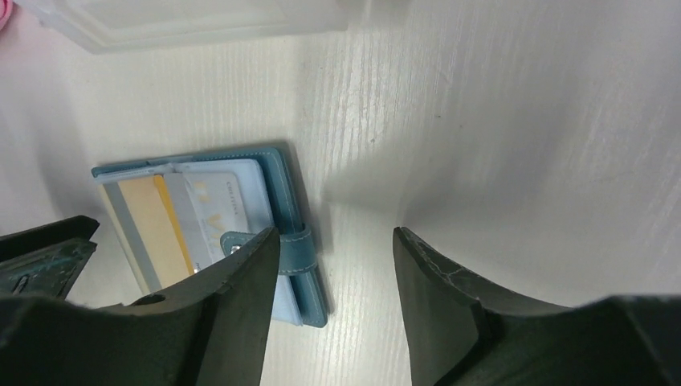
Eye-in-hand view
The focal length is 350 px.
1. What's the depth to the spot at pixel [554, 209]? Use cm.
12.6 cm
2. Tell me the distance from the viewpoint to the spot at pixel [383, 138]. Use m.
0.143 m
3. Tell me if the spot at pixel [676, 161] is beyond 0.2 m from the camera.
no
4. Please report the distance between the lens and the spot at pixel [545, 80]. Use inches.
4.4 in
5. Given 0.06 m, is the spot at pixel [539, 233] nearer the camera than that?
no
